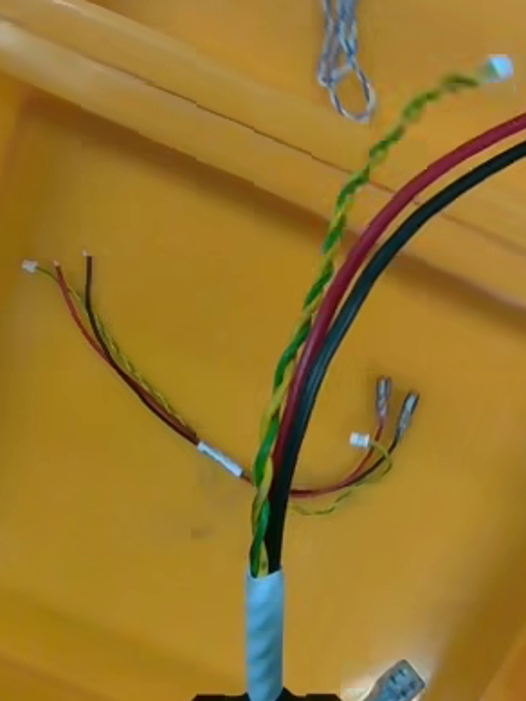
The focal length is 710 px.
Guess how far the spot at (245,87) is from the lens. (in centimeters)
Somewhere near 22.6cm.
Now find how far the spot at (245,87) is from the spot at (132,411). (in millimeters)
Around 155mm.
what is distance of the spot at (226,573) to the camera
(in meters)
0.337m, roughly.
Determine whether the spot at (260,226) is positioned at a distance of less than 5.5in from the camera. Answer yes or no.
No.
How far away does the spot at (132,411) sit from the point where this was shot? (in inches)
12.6in.
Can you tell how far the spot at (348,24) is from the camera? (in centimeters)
The depth is 27.6cm.
